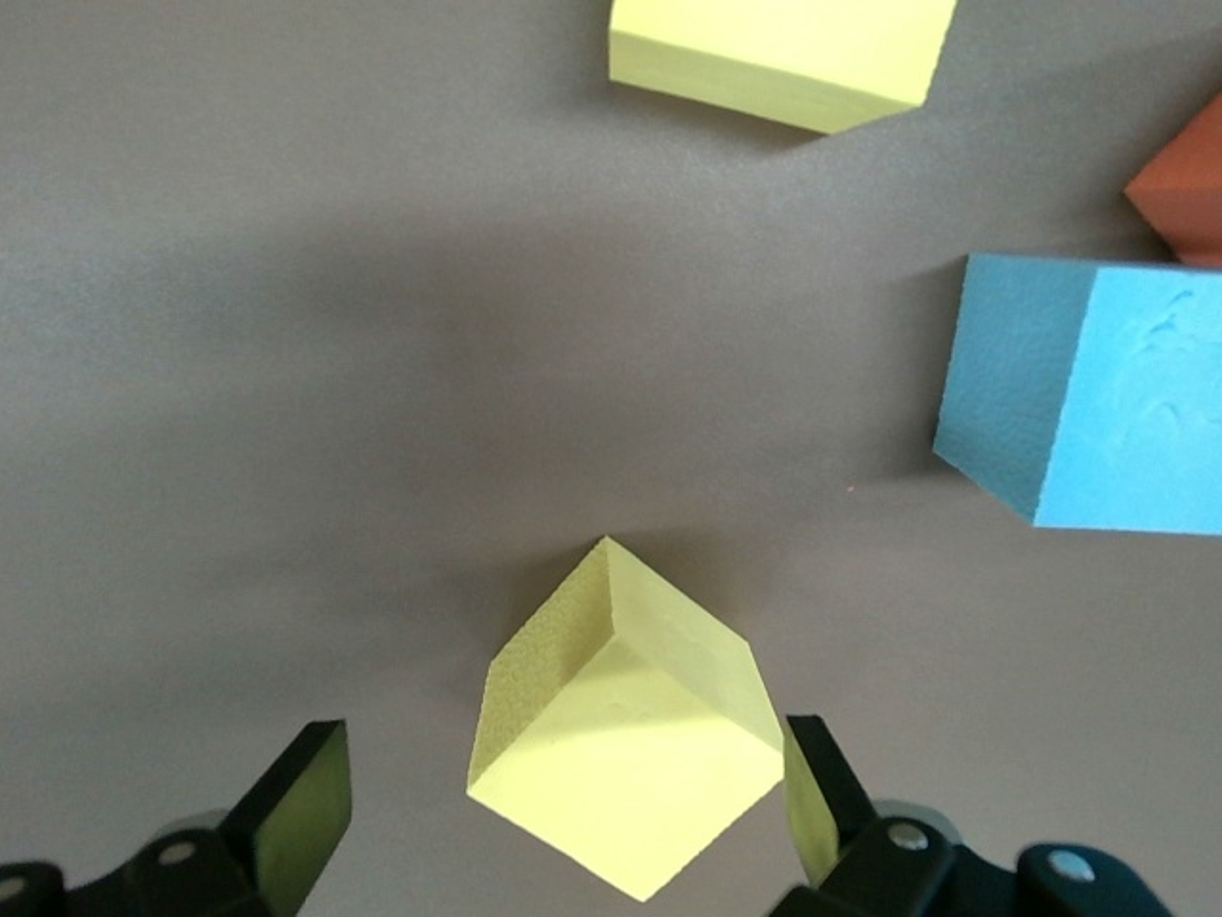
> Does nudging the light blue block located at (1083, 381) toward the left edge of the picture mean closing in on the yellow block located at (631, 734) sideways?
Yes.
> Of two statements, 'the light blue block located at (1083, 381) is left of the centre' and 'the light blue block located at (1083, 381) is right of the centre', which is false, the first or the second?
The first.
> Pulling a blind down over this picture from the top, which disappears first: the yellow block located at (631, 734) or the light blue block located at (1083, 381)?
The light blue block.
